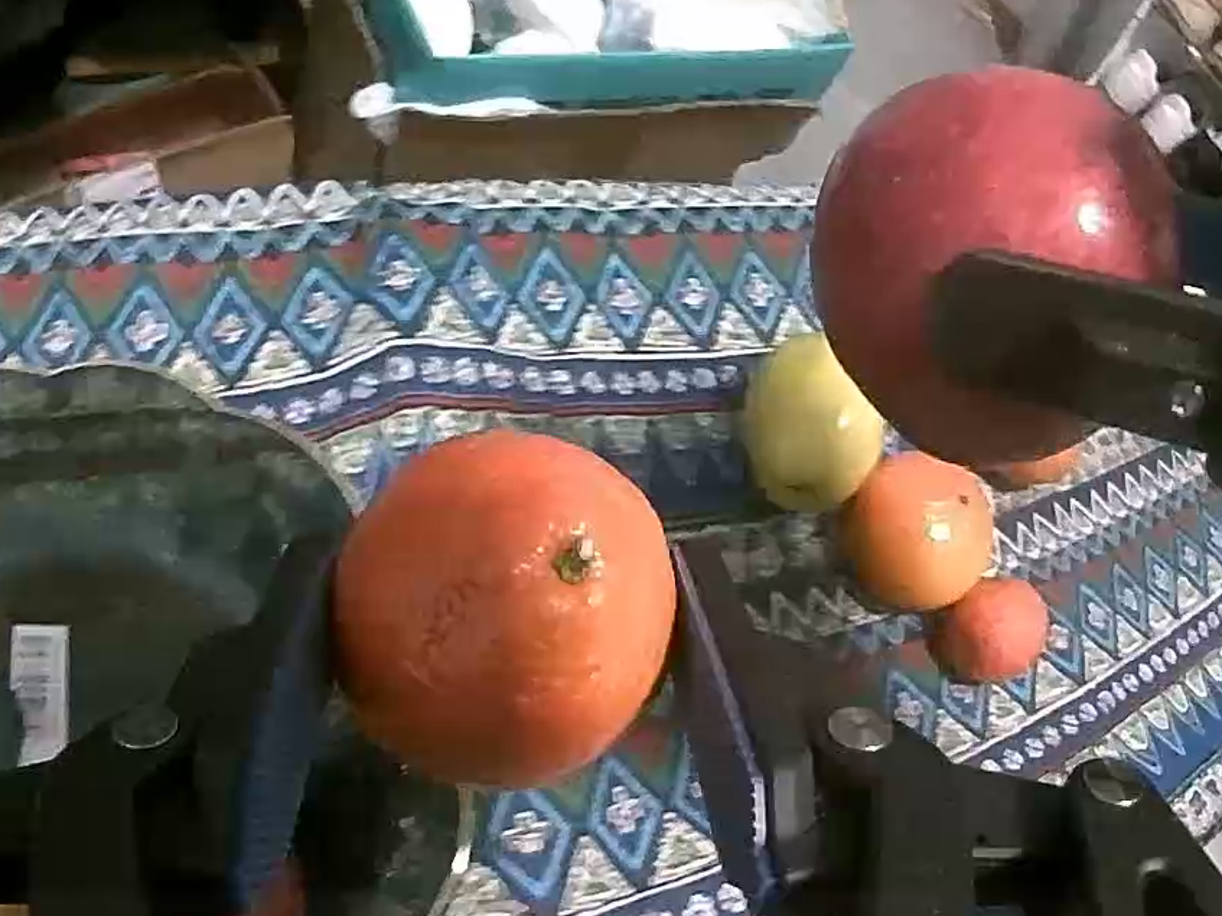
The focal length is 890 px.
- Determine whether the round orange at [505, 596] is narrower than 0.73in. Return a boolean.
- false
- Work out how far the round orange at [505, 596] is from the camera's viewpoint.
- 0.093m
